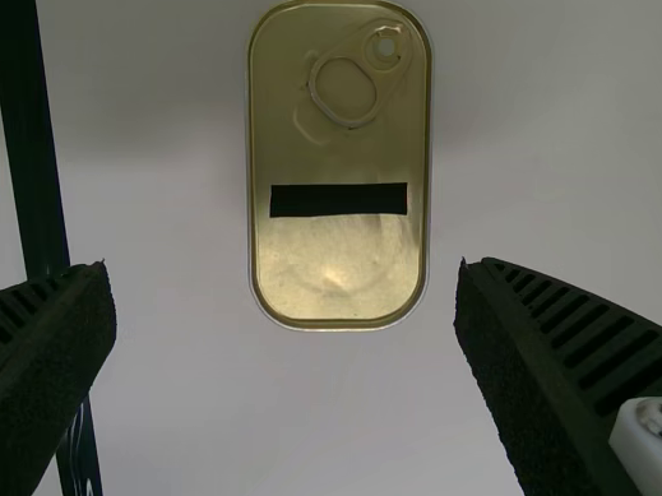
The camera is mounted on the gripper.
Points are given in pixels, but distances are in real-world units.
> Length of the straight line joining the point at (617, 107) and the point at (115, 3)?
0.201m
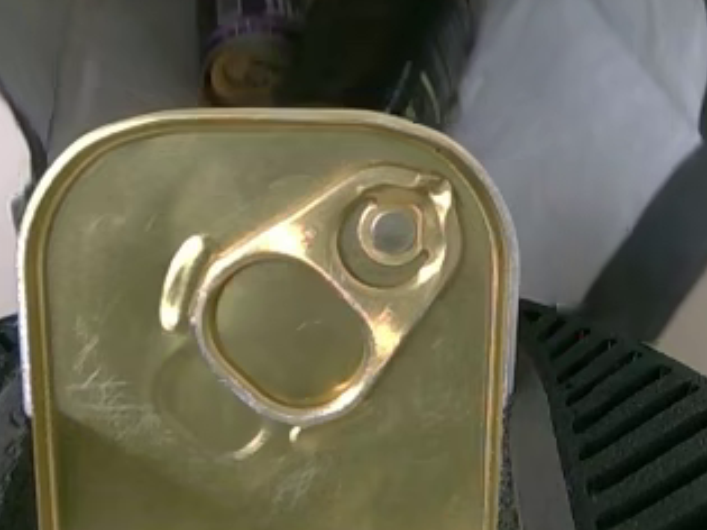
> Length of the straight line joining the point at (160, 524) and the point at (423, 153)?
0.050m
